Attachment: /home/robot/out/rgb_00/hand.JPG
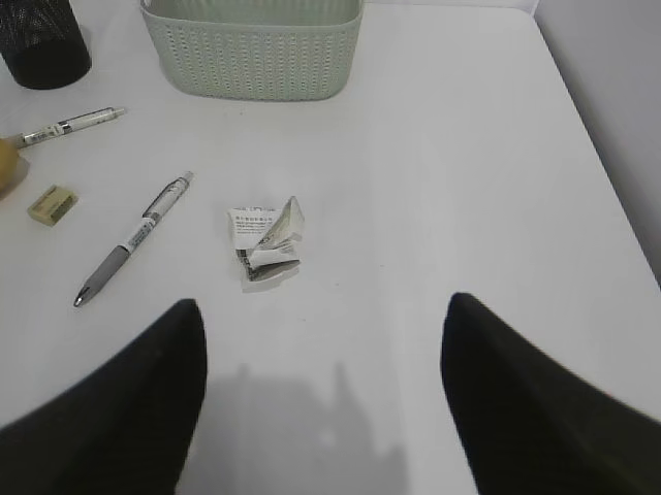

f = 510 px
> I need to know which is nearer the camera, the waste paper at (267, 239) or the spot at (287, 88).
the waste paper at (267, 239)
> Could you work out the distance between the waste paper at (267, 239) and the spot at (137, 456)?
31.3 cm
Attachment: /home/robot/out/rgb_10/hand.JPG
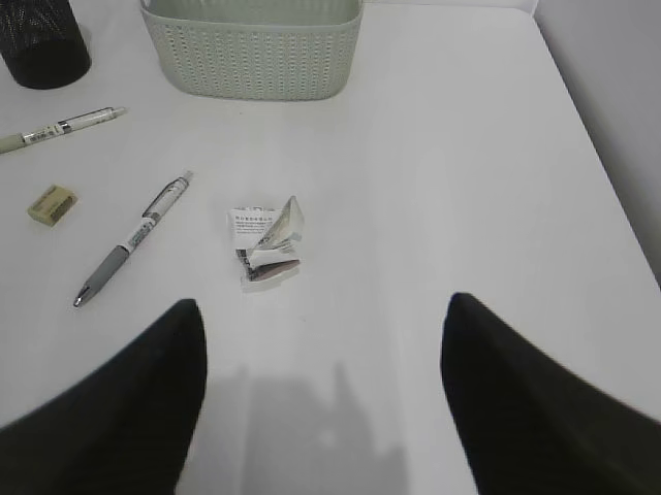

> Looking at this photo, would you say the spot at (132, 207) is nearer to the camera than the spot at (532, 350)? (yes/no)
no
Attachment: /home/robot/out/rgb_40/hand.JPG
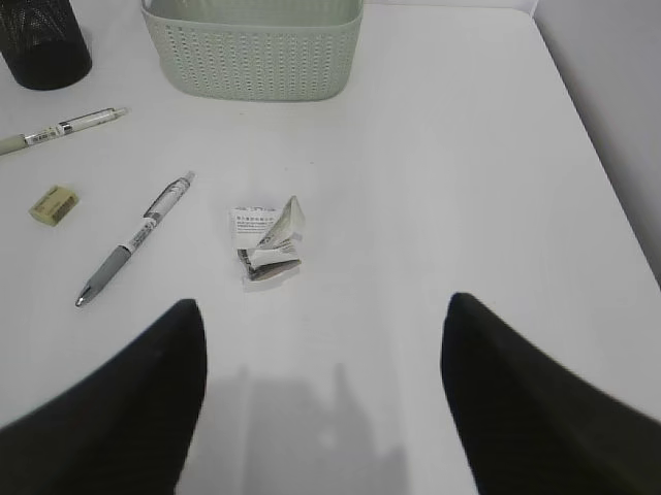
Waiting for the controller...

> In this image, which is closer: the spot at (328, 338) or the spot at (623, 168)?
the spot at (328, 338)
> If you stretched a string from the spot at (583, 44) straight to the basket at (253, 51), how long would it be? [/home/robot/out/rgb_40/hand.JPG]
36.2 cm
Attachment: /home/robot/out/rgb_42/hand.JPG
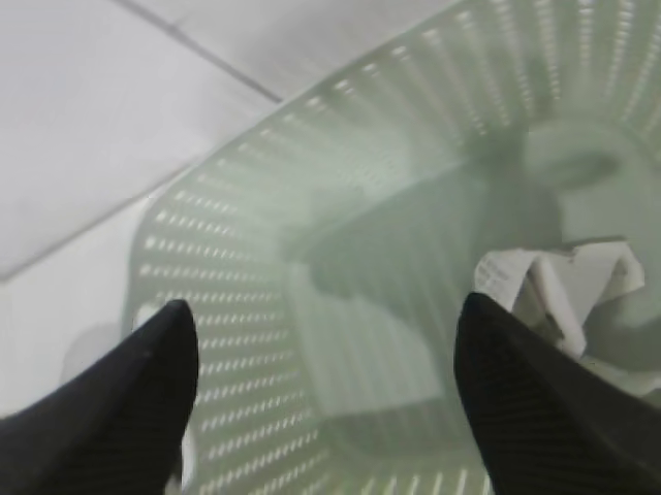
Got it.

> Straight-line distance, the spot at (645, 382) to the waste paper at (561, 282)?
5.1 cm
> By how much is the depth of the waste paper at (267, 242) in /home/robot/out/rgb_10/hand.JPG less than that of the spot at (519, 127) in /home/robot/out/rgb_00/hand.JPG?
11.8 cm
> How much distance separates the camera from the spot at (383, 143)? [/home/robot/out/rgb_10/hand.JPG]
49.2 cm
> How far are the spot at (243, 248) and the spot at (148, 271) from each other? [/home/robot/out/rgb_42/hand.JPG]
5.3 cm
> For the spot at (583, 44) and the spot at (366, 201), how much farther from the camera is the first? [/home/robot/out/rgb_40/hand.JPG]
11.3 cm
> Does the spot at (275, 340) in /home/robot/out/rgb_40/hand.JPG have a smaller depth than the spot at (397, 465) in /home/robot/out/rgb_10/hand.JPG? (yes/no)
no
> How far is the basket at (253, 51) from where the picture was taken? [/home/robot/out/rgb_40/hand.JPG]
47.0 cm
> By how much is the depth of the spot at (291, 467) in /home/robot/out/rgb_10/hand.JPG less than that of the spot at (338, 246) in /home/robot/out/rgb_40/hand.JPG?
10.3 cm
